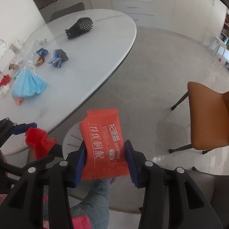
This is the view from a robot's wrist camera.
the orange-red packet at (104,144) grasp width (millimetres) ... 40
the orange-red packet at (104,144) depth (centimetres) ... 10.6
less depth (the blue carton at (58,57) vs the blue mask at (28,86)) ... blue mask
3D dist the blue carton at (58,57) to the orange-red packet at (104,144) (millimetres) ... 306
